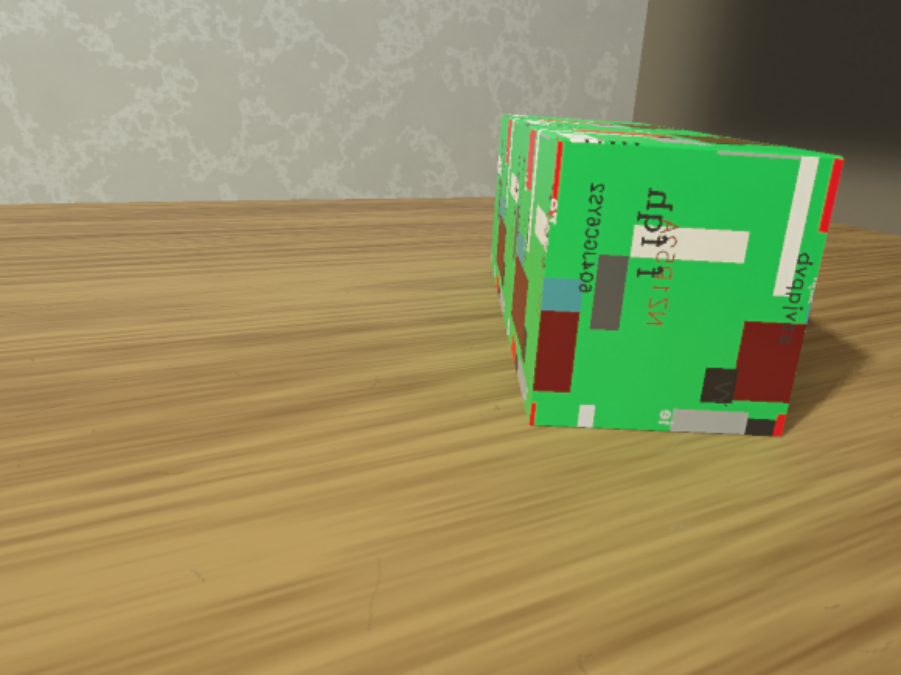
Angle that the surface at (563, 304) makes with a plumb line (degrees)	0°
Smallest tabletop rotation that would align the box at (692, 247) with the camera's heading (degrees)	1°
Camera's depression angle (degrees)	20°
